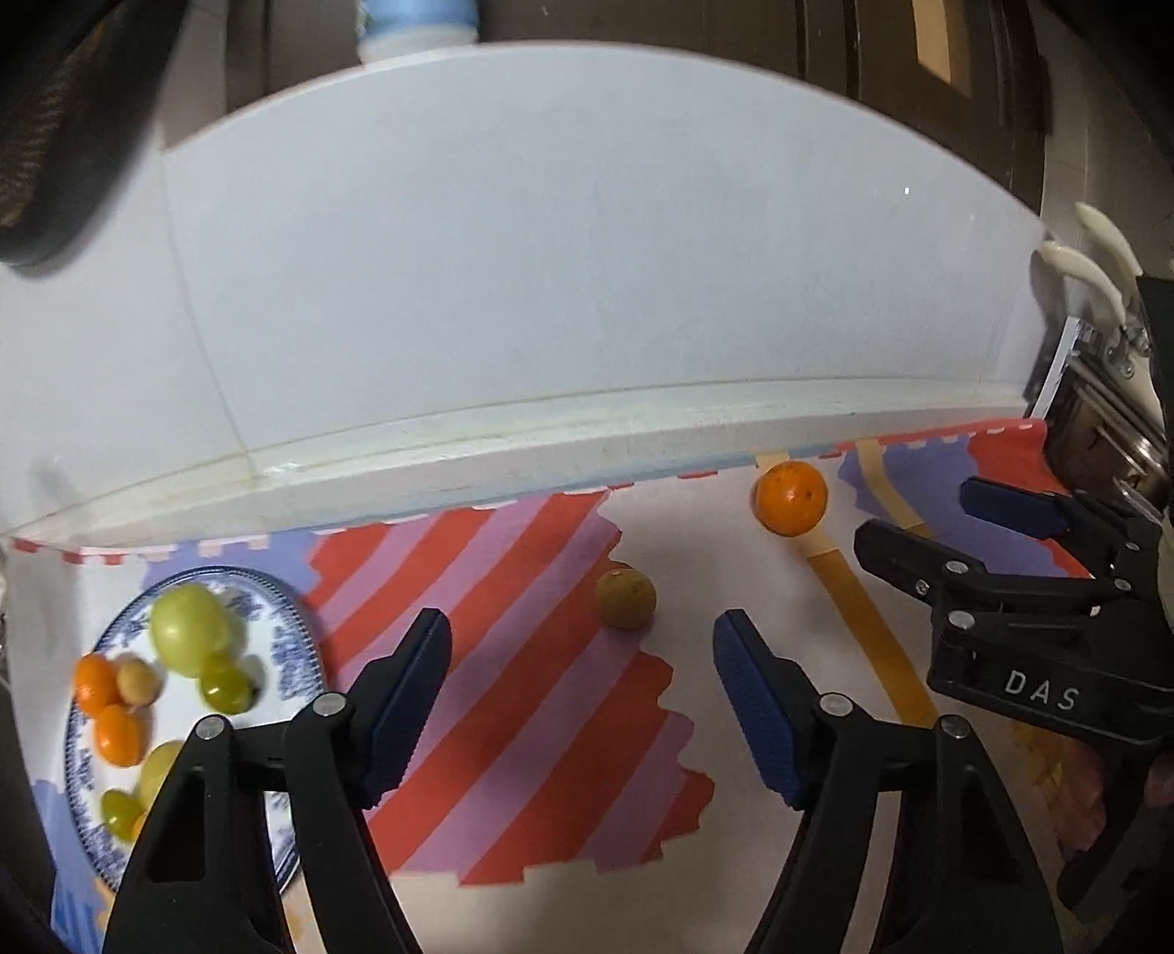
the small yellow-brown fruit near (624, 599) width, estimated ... 2.8 cm
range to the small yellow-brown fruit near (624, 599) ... 19.4 cm
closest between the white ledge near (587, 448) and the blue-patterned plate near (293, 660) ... The blue-patterned plate
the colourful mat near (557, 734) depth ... 16.5 cm
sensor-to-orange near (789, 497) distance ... 22.4 cm
